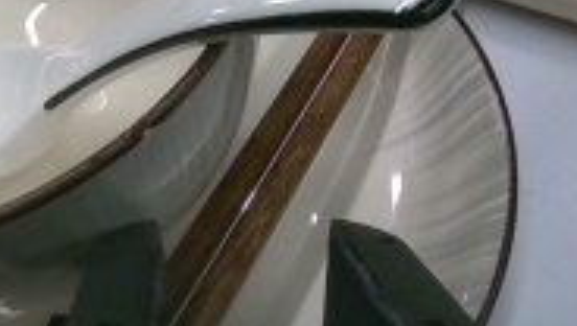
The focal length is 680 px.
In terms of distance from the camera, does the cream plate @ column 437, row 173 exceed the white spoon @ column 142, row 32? yes
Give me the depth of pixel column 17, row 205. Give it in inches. 3.3 inches
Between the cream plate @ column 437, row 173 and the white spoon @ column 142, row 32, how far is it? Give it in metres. 0.078 metres
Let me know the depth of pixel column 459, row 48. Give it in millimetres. 161 millimetres
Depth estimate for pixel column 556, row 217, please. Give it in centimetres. 17.0 centimetres
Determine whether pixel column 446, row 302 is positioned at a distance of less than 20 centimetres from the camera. yes
